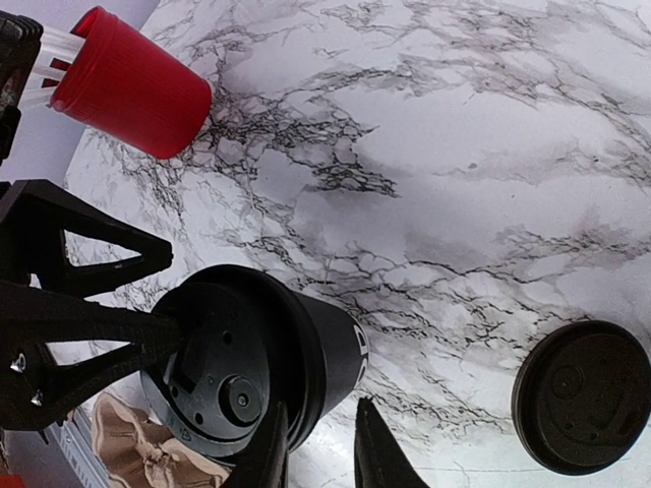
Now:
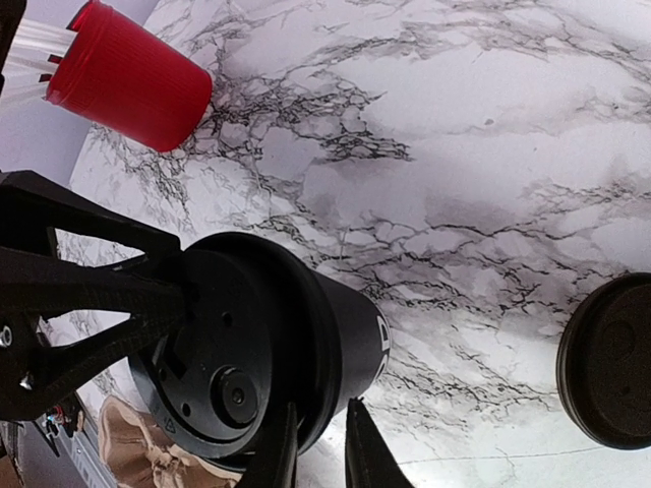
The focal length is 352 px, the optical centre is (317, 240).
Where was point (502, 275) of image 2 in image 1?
[470, 311]
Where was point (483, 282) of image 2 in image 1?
[452, 316]
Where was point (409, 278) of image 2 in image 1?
[386, 306]
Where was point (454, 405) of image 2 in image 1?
[418, 421]
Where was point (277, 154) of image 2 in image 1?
[271, 176]
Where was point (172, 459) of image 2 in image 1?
[163, 454]
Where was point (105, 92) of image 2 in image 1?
[107, 103]
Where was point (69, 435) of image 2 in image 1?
[59, 424]
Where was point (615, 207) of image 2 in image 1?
[582, 257]
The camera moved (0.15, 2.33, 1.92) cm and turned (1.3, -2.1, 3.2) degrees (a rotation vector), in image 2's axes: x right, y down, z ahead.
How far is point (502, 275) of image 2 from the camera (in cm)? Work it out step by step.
In image 1: (470, 311)
Lens distortion: too large to triangulate
Depth: about 17.4 cm
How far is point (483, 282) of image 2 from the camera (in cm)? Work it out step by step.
In image 1: (452, 316)
Lens distortion: too large to triangulate
Depth: about 17.8 cm
